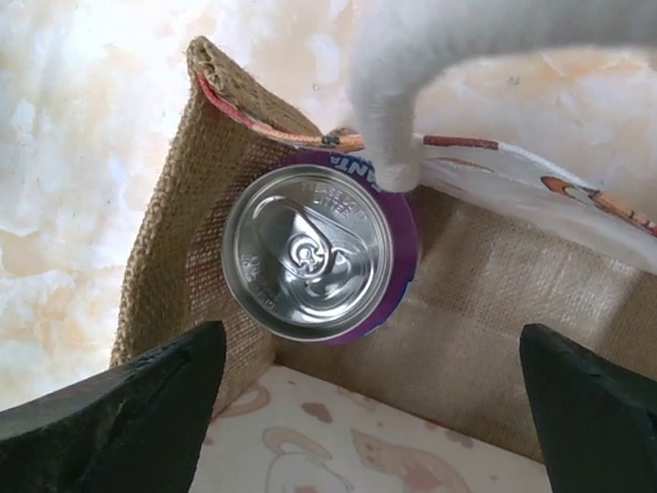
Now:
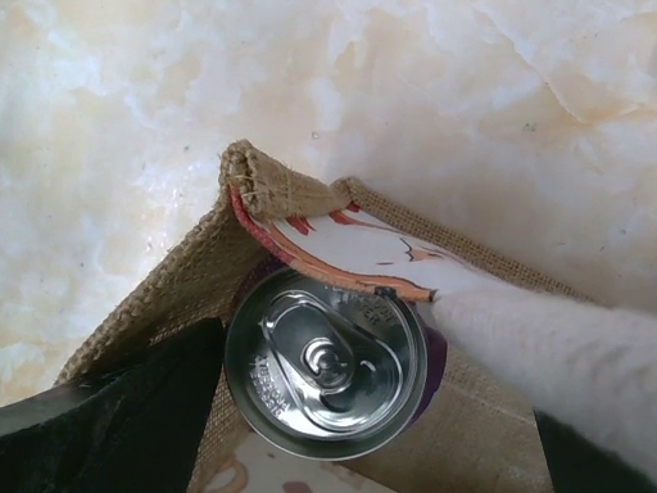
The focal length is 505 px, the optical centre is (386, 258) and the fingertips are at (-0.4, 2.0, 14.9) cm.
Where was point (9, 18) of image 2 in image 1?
out of view
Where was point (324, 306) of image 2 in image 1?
[302, 206]
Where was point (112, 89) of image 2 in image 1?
[138, 44]
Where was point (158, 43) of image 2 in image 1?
[179, 2]
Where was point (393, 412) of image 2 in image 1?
[367, 296]
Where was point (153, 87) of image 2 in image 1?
[174, 43]
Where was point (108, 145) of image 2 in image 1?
[134, 95]
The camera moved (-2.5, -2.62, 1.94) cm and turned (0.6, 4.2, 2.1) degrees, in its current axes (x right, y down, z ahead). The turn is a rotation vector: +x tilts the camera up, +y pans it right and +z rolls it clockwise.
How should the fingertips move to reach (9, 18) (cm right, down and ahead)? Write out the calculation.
In image 1: out of view, so can't triangulate
Depth ≈ 24.0 cm
Right of the camera ≈ -18.2 cm
Down from the camera ≈ -11.6 cm
Offset = (right, down, depth) − fingertips = (-18.2, -11.6, 24.0) − (-0.4, 2.0, 14.9) = (-17.8, -13.6, 9.1) cm
If I closed now, would that point be between the fingertips? no
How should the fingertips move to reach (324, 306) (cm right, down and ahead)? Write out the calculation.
In image 1: (302, 206)
Lens distortion: small
Corrected for the turn = (302, 206) rotated by (-0.6, -4.2, -2.1) degrees = (262, 214)
Disparity in y = 214 − 306 = -92 px
Pixels from centre = 214 − 258 = -44 px
Depth = (focal length × move down − pixels from centre × move ahead) / disparity = (505 × (-2.62) − (-44) × 1.94) / (-92) = (-1323.1 − (-85.36)) / (-92) = -1237.74 / (-92) = 13.5 cm
Right of the camera = (x − centre x) × depth / focal length = (324 − 386) × 13.5 / 505 = -1.7 cm
Down from the camera = (y − centre y) × depth / focal length = (306 − 258) × 13.5 / 505 = 1.3 cm
Offset = (right, down, depth) − fingertips = (-1.7, 1.3, 13.5) − (-0.4, 2.0, 14.9) = (-1.3, -0.7, -1.4) cm
If I closed now, would that point be between the fingertips? maybe
